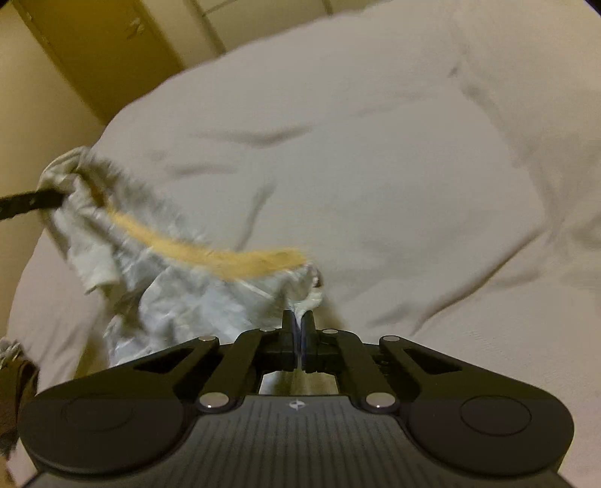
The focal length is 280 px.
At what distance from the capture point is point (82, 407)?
41mm

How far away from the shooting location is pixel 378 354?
82mm

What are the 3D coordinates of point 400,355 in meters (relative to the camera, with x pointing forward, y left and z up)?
(0.076, -0.031, -0.033)

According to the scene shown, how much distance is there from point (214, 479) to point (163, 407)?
0.022 metres

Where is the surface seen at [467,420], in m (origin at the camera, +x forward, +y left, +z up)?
(0.042, -0.035, -0.036)

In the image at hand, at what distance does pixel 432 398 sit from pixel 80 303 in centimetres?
53.3

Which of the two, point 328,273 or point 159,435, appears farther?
point 328,273

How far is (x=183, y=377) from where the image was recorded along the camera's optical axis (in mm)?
63

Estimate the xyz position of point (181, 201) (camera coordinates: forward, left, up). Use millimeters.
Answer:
(394, 175, 71)

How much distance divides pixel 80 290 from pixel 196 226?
29.2cm

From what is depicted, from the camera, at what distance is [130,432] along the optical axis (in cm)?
3.9

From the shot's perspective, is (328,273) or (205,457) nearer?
(205,457)

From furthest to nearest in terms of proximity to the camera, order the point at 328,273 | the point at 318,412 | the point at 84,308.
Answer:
the point at 84,308
the point at 328,273
the point at 318,412

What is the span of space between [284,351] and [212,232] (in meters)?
0.269

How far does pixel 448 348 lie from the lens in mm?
178

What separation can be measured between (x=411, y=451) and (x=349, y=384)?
0.098ft

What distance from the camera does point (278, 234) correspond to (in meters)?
0.296

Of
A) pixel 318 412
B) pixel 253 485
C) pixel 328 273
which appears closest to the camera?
pixel 253 485

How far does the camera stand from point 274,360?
90 mm

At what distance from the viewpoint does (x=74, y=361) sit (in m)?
0.327

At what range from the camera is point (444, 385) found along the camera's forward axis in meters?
0.056

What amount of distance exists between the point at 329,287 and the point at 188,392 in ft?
0.628
